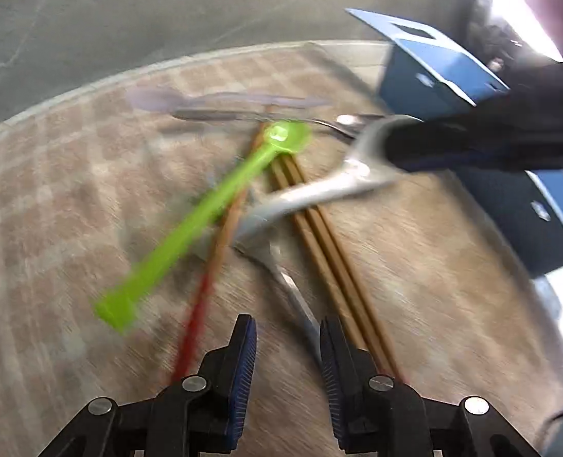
Operator: what is distance of the surface at 289,199 to the camera
(A) 25.6 cm
(B) 10.9 cm
(C) 16.7 cm
Robot: C
Operator: what is distance of the surface at 199,234 to the camera
(A) 9.7 cm
(B) 24.4 cm
(C) 15.4 cm
(D) 38.7 cm
Robot: C
Operator: what is distance of the green spoon near 204,219 to the camera
(A) 2.9 cm
(B) 6.4 cm
(C) 31.0 cm
(D) 14.1 cm
Robot: D
